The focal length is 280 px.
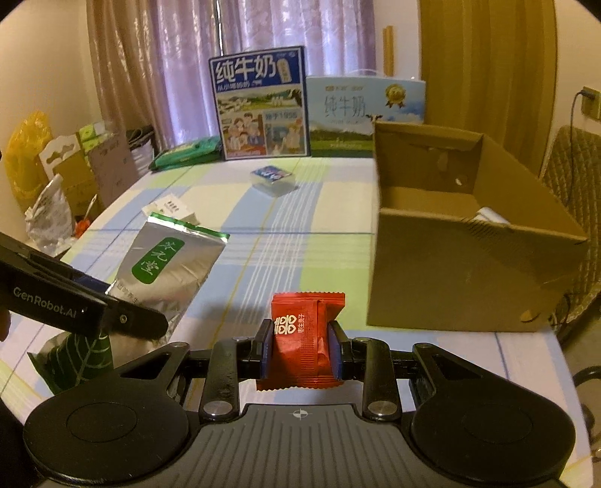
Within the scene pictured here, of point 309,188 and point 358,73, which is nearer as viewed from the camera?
point 309,188

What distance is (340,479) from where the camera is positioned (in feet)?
0.123

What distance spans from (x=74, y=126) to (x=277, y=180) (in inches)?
74.63

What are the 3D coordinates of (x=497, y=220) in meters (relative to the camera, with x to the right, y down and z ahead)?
(0.250, -0.049, 0.290)

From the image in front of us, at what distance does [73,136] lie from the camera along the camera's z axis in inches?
43.89

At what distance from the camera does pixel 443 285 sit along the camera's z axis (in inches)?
8.69

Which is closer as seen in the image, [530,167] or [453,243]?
[453,243]

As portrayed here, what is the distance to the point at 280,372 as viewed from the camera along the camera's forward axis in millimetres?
128

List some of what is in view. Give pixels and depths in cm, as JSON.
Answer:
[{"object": "checked tablecloth", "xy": [282, 240], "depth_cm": 40.3}, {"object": "red candy wrapper", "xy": [302, 338], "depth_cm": 13.4}]

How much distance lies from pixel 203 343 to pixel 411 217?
229 millimetres

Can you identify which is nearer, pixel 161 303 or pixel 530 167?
pixel 161 303

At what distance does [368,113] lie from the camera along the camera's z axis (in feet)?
1.857

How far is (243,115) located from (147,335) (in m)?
0.607

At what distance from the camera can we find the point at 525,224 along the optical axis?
0.277 meters

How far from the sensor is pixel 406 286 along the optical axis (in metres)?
0.231

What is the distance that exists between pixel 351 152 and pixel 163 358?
649 mm

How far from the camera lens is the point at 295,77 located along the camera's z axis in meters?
0.537

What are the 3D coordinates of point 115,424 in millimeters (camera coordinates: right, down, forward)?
(-38, 34, 41)
